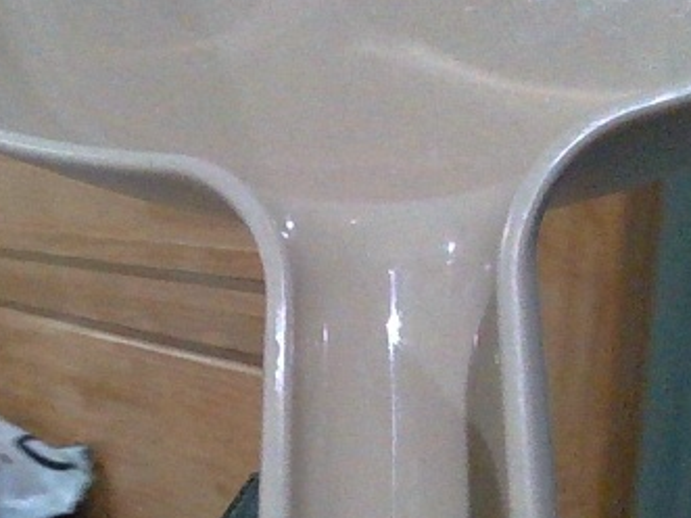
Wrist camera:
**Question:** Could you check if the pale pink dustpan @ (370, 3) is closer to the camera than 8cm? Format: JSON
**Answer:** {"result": false}

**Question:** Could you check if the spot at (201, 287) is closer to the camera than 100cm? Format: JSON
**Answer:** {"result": true}

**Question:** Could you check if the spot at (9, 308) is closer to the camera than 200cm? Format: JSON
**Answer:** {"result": true}

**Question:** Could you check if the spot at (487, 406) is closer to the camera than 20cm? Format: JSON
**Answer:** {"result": true}

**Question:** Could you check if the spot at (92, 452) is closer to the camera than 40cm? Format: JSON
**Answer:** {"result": false}

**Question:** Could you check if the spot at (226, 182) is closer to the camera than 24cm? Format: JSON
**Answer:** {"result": true}

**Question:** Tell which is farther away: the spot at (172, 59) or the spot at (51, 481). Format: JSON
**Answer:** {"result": "spot at (51, 481)"}

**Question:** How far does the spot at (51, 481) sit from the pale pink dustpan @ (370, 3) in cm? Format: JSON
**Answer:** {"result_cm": 73.8}

